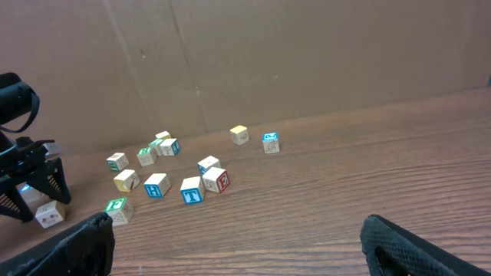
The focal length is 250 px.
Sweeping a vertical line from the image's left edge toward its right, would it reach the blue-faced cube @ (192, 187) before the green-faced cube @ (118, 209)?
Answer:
no
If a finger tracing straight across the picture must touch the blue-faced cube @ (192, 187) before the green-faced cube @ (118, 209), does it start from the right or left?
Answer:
right
